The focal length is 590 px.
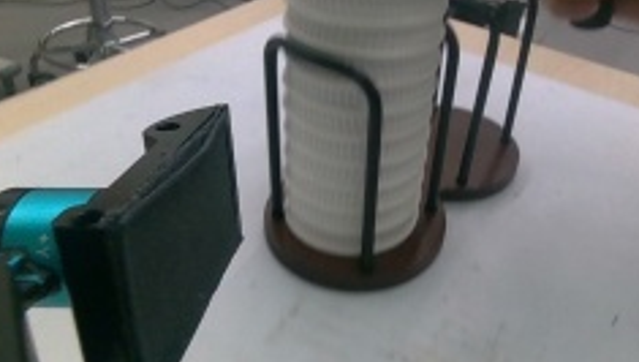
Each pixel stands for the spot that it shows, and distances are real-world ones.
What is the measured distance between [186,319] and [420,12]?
19.9 centimetres

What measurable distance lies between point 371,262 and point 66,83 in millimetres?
312

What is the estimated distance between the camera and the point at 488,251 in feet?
1.14

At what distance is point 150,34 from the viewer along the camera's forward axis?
1.82 metres

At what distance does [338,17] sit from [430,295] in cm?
15.9

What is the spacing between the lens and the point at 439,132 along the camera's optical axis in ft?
1.07

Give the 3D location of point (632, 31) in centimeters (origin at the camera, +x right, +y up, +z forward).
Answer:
(134.4, 64.1, 234.1)

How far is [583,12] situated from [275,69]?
0.17m

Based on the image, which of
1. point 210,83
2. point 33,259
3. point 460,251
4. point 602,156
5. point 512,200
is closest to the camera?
point 33,259

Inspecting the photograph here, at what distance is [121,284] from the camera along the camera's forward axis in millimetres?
65

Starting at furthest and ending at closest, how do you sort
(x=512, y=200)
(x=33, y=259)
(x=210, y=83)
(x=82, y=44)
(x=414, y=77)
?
(x=82, y=44) → (x=210, y=83) → (x=512, y=200) → (x=414, y=77) → (x=33, y=259)

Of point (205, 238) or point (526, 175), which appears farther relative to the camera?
point (526, 175)

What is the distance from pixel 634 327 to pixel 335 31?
0.732 ft

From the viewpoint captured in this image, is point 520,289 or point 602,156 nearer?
point 520,289

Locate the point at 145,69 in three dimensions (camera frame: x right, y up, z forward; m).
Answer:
(-0.143, 0.094, 0.511)

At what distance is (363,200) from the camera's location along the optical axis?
30.0 centimetres

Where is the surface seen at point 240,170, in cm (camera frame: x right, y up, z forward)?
(-5.1, 0.8, 40.6)

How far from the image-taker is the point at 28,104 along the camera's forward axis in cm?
46.8

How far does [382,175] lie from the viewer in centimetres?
29.4

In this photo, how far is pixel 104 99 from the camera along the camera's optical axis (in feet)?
1.54

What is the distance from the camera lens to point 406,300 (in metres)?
0.32

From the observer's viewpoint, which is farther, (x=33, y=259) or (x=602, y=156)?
(x=602, y=156)

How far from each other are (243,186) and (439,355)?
16.8 centimetres
